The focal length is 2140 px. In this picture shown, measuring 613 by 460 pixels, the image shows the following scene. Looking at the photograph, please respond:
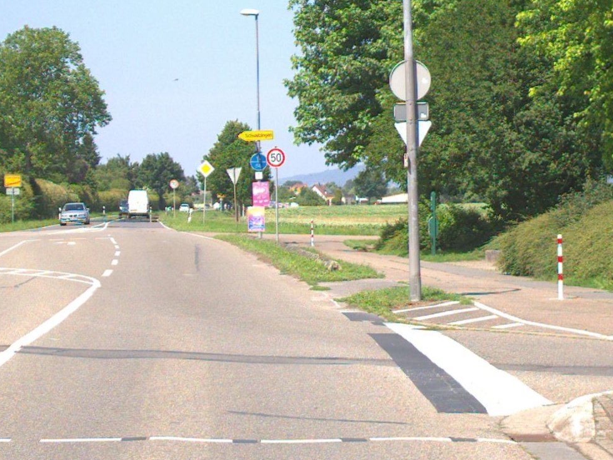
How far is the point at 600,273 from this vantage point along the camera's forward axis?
1440 inches

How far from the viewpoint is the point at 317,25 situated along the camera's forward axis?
70.4 meters

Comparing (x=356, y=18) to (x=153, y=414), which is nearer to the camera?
(x=153, y=414)

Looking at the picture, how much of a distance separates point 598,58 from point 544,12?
1.82 m

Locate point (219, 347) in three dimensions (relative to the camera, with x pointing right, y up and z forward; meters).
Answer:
(-0.87, -1.17, 21.34)

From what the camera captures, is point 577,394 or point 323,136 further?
point 323,136

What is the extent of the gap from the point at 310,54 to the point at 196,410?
56.1m

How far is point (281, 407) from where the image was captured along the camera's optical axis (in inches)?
606

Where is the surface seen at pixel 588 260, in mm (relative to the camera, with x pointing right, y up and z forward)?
(4983, -532, 37780)

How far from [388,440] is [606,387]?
3961 mm

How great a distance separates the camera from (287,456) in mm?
12552

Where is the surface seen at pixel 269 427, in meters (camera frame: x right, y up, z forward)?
(-0.24, -1.29, 14.05)

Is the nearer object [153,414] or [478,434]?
[478,434]

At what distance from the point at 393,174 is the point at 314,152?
4.34 meters

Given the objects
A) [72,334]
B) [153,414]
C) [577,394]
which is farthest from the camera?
[72,334]

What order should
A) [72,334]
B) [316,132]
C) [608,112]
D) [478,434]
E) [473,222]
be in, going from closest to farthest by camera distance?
[478,434] < [72,334] < [608,112] < [473,222] < [316,132]

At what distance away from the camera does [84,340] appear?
22310mm

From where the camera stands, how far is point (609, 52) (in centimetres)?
6267

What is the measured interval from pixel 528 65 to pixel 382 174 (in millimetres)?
15494

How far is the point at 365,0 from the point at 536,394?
52.1 metres

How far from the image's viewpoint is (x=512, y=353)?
824 inches

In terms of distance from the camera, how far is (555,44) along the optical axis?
180 ft

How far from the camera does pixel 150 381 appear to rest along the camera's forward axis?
1745 cm
